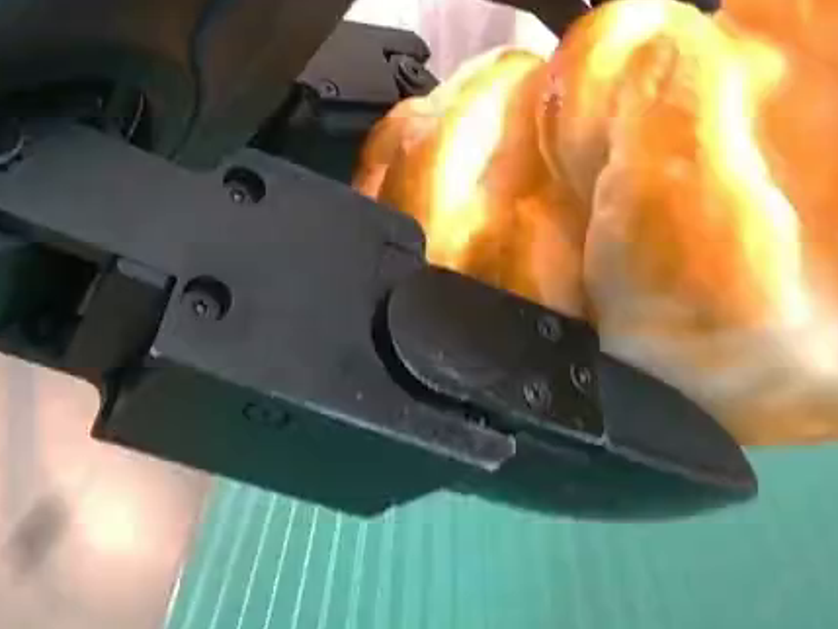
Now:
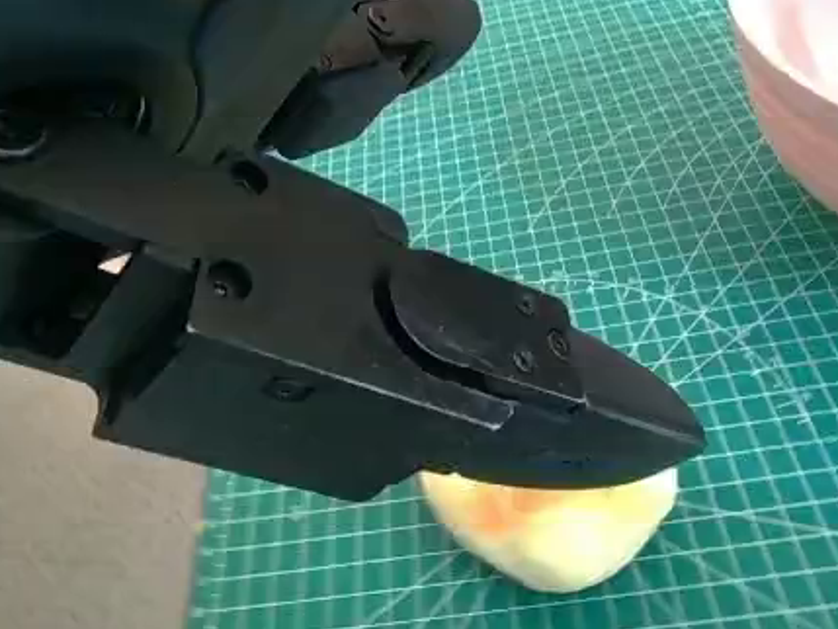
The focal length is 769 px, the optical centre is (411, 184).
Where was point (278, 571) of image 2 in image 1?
out of view
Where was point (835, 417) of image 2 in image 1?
out of view
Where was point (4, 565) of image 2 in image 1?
out of view
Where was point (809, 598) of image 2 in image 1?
out of view
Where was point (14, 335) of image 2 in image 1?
on the gripper
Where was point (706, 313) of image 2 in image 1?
out of view
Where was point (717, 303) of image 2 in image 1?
out of view
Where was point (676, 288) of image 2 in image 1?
out of view
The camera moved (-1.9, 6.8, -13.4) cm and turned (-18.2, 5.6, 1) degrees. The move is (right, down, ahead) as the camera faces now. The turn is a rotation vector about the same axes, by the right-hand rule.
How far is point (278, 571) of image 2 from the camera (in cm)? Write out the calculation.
Match in image 1: out of view, so can't triangulate
Depth ~ 25.0 cm
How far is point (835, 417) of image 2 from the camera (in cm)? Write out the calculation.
Match in image 1: out of view, so can't triangulate
Depth ~ 24.9 cm
